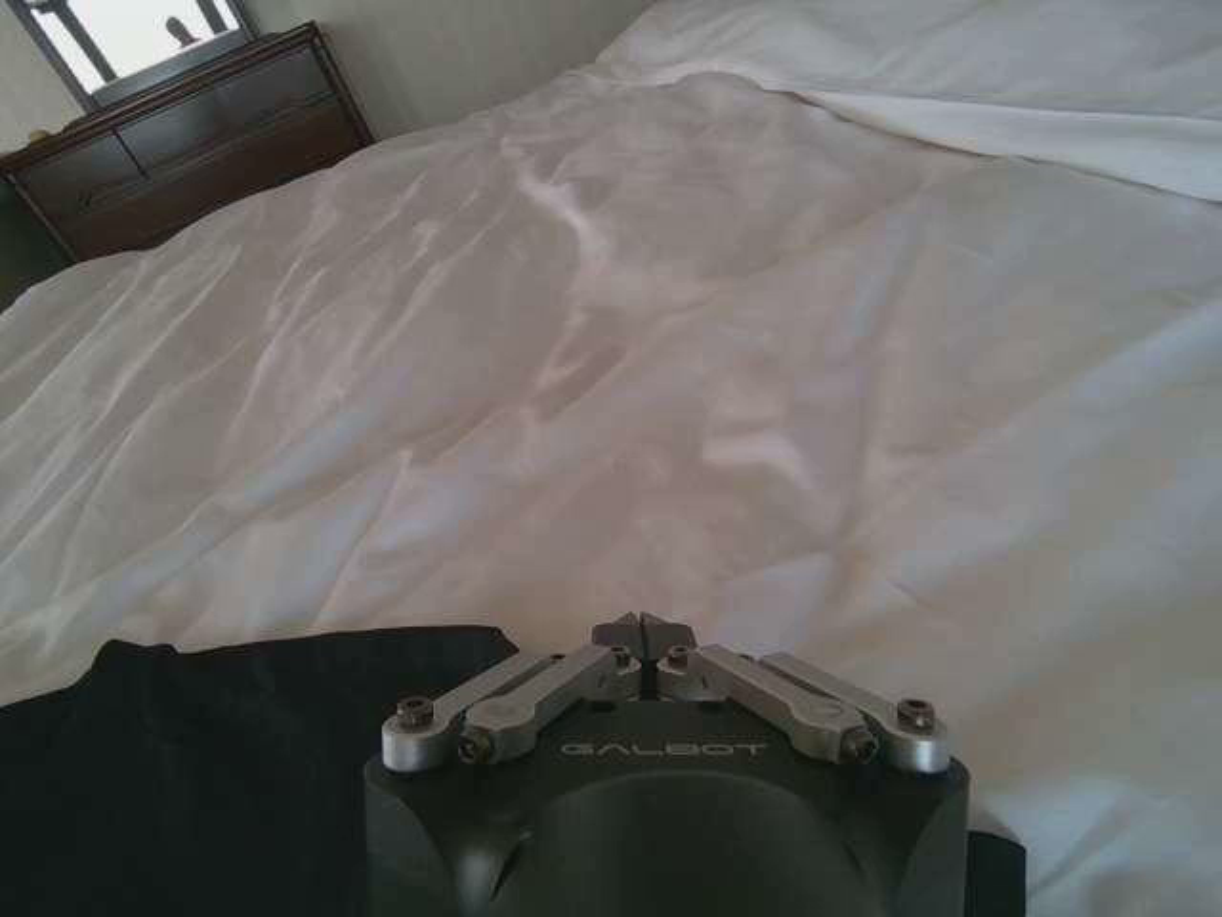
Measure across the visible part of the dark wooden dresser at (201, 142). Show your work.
Physical size ≈ 111.4 cm
Edges: (39, 216), (342, 80)
Size in pixels = √((342 − 39)² + (216 − 80)²) = 332 px
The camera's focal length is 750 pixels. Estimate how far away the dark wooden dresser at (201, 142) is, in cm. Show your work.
Distance = focal length × physical size / size in pixels = 750 × 111.4 / 332 = 251.7 cm
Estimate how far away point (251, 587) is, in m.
0.34
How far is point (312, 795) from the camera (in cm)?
23.6
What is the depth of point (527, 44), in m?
3.05
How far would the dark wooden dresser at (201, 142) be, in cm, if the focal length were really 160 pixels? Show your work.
Distance = focal length × physical size / size in pixels = 160 × 111.4 / 332 = 53.7 cm
